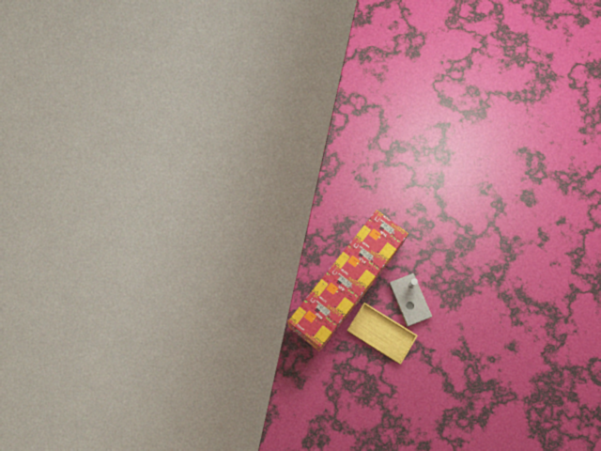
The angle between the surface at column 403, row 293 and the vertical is 90°.
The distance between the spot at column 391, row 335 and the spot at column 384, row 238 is 15.3 cm.
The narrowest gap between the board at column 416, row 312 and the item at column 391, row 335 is 0.5 cm.
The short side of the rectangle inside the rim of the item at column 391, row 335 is 4.6 cm.
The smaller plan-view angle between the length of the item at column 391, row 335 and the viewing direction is 54°.
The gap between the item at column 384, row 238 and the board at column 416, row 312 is 2.0 cm.
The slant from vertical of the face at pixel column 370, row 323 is 90°.
